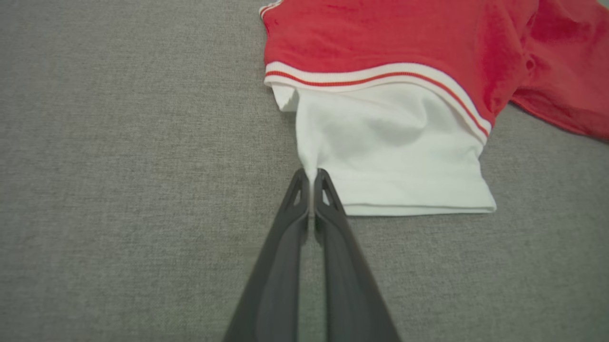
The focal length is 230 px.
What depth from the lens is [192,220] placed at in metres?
0.119

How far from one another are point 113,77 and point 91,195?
0.081m

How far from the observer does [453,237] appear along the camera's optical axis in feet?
0.429

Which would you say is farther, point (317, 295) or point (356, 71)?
point (356, 71)

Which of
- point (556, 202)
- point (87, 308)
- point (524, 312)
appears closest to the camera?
point (87, 308)

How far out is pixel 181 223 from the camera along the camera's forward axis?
0.385 feet

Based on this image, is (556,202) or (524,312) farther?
(556,202)

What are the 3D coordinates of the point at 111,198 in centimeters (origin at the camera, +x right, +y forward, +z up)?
(-10.0, 11.8, -1.8)

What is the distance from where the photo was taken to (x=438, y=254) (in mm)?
126

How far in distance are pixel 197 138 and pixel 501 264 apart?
19.1cm

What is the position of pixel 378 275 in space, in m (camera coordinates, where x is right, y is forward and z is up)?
(0.039, 0.119, -0.058)

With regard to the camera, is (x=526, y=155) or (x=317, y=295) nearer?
(x=317, y=295)

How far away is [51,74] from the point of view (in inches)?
5.76

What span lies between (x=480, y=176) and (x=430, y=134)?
0.042m

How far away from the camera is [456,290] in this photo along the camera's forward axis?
121 millimetres

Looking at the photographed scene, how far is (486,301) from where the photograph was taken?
0.397ft

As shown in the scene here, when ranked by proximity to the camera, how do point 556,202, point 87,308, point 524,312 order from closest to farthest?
1. point 87,308
2. point 524,312
3. point 556,202

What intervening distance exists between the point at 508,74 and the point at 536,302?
14.5 cm

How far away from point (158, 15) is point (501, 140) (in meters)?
0.279

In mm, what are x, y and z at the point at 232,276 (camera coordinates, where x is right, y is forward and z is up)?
(-34, 112, -55)

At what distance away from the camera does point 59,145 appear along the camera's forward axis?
0.126m

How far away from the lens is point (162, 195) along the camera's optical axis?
0.398 feet

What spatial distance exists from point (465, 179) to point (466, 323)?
0.080 m
